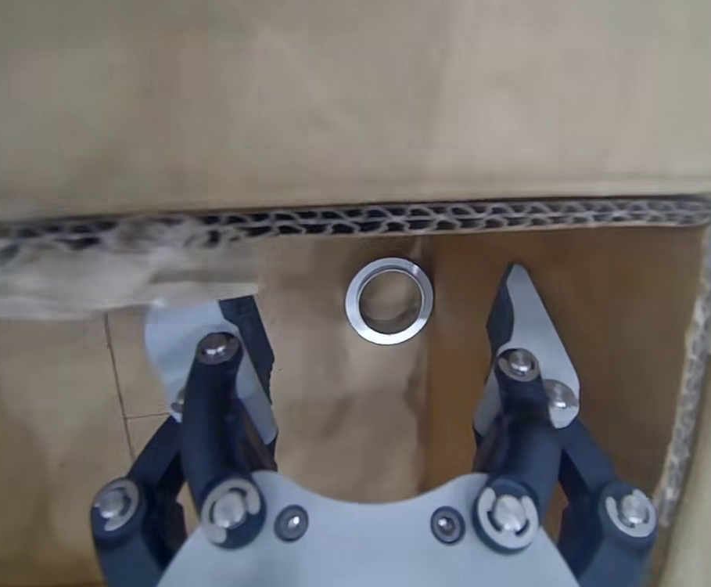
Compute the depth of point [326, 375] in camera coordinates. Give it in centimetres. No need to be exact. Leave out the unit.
22
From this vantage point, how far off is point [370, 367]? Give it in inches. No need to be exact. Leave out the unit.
9
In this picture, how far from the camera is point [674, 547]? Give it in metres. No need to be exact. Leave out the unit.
0.08
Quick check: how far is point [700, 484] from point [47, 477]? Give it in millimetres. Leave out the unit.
289
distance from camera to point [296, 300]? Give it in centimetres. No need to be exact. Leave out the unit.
21
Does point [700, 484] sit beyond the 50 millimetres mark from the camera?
Yes
